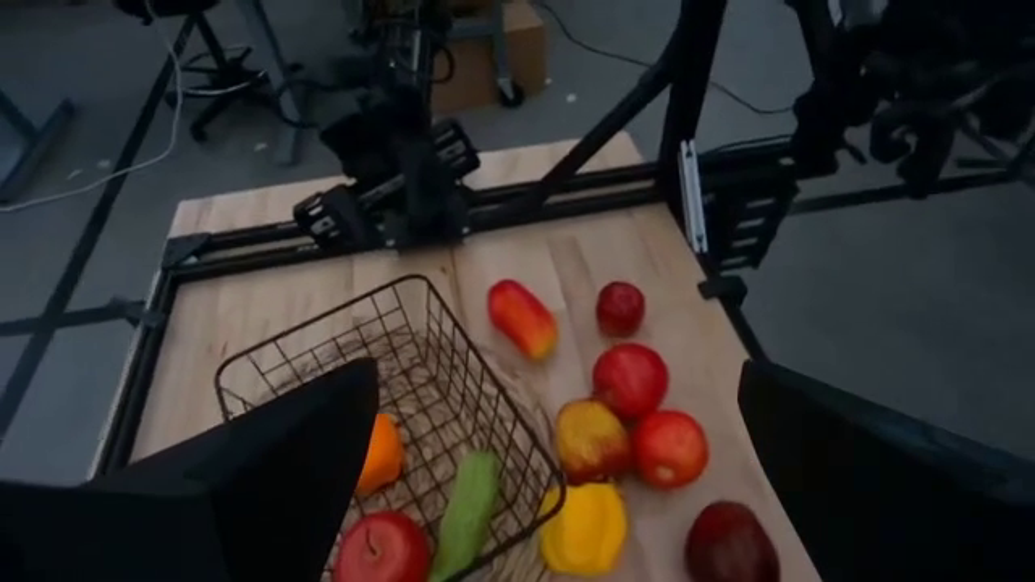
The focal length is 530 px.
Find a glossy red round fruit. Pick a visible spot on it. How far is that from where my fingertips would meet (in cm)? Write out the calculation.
Where the fingertips would meet: at (569, 387), depth ≈ 11.0 cm
Glossy red round fruit: at (620, 299), depth ≈ 62.3 cm
Ahead = object depth − fingertip depth = 62.3 − 11.0 = 51.3 cm
Right of the fingertips ≈ 10.7 cm
Down from the fingertips ≈ -1.5 cm
Total distance = √(ahead² + right² + down²) = √(51.3² + 10.7² + (-1.5)²) = 52.4 cm
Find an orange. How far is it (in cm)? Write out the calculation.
Position in the image: (382, 466)
Edge pixels: (375, 489), (394, 423)
Size in the image = √((394 − 375)² + (489 − 423)²) = 69 px
Real size ≈ 6.4 cm
Depth = focal length × real size / size in the image = 530 × 6.4 / 69 = 49.2 cm
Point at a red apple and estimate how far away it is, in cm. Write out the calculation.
Position in the image: (631, 371)
Edge pixels: (602, 354), (659, 403)
Size in the image = √((659 − 602)² + (403 − 354)²) = 75 px
Real size ≈ 7.8 cm
Depth = focal length × real size / size in the image = 530 × 7.8 / 75 = 55.1 cm
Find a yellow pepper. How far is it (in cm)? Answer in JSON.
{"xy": [584, 532], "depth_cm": 44.7}
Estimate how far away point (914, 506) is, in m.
0.07
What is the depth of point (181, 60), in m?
2.75
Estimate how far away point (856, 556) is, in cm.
7.7
